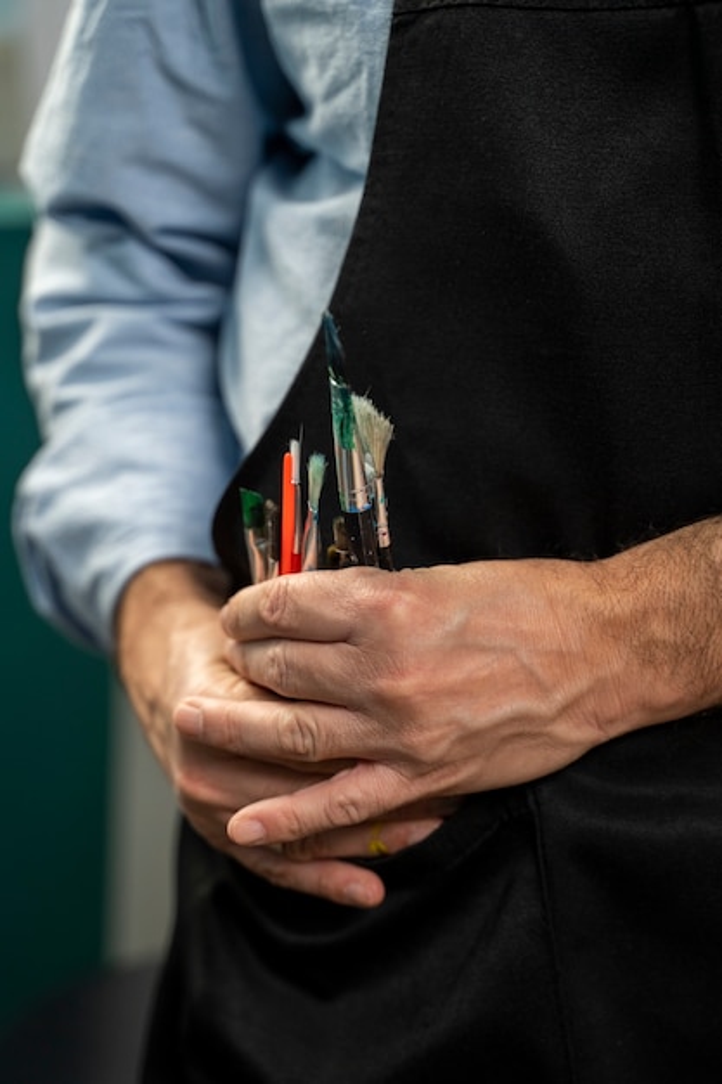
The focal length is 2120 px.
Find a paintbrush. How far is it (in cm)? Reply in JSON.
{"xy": [348, 456], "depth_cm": 79.1}
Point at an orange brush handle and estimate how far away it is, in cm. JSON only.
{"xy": [288, 516], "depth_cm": 82.5}
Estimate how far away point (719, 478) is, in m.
0.813
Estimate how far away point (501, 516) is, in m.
0.847
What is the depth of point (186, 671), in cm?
91.9
